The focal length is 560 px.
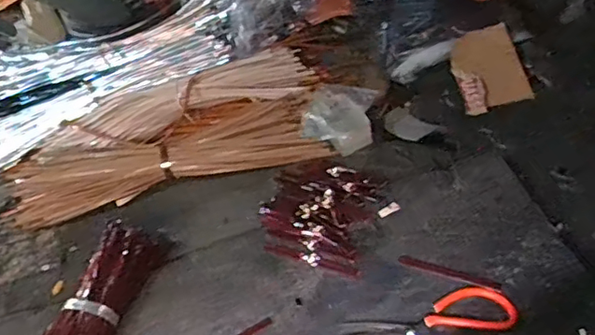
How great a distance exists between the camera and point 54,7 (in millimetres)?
1380

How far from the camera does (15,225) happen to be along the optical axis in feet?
3.197

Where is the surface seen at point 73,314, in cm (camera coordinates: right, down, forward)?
(-29.7, 19.5, 76.0)

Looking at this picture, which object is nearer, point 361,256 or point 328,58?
point 361,256

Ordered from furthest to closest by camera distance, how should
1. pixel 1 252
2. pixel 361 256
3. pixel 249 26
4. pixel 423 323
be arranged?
pixel 249 26 → pixel 1 252 → pixel 361 256 → pixel 423 323

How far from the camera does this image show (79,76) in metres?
1.177

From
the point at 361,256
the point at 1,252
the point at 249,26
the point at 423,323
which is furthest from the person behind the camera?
the point at 249,26

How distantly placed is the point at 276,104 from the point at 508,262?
48.7 cm

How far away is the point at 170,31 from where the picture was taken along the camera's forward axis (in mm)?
1181

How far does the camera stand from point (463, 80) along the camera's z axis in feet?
3.328

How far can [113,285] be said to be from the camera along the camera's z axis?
0.803 meters

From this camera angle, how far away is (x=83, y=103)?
3.578ft

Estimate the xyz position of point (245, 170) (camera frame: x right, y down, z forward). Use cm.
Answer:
(-9.0, 0.5, 97.6)

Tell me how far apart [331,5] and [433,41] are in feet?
0.836

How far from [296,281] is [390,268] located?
133 mm

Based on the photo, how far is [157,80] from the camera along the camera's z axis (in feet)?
3.478

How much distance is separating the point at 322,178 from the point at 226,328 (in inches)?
10.97

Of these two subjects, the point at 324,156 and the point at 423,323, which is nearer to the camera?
the point at 423,323

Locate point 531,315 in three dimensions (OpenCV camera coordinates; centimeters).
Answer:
(30.0, 18.9, 72.7)

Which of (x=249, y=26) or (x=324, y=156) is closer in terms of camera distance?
(x=324, y=156)

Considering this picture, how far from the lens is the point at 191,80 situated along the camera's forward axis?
102.3 cm

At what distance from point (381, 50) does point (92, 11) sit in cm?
71.2

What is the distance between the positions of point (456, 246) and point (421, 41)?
43.7 cm
